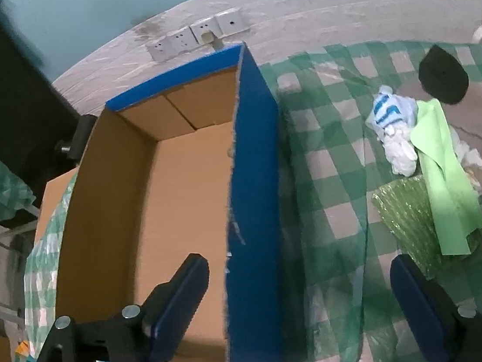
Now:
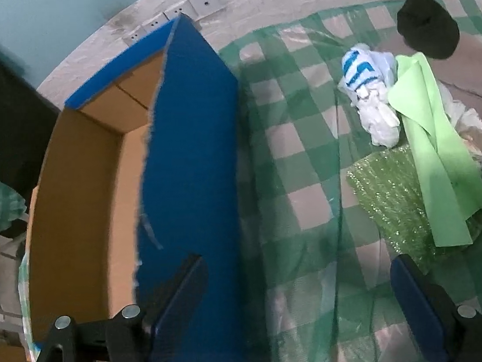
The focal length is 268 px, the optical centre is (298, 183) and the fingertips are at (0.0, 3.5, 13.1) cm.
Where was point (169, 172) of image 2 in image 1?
[245, 184]
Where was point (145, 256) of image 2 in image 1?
[233, 250]
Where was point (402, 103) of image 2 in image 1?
[420, 141]
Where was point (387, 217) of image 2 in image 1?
[405, 232]
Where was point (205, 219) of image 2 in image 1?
[263, 224]
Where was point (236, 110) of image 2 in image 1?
[277, 134]
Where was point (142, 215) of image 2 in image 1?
[231, 215]
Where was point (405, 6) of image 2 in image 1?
[426, 58]
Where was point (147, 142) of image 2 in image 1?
[233, 157]
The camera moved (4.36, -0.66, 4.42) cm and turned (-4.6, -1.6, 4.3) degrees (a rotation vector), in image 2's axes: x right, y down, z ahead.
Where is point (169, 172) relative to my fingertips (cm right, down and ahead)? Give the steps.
In image 1: (245, 184)
Lens distortion: too large to triangulate
Depth by eye: about 14.7 cm
Right of the camera: about -7.7 cm
Down from the camera: about -0.6 cm
Offset = (right, down, depth) - fingertips = (-7.7, -0.6, 14.7) - (0.0, 3.5, 13.1) = (-7.7, -4.1, 1.6) cm
Would closing now pinch that exact spot? no
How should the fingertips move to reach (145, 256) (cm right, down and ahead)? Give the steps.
In image 1: (233, 250)
Lens distortion: too large to triangulate
Depth by eye: about 11.3 cm
Right of the camera: about -7.5 cm
Down from the camera: about 3.6 cm
Offset = (right, down, depth) - fingertips = (-7.5, 3.6, 11.3) - (0.0, 3.5, 13.1) = (-7.5, 0.1, -1.8) cm
Would closing now pinch that exact spot? no
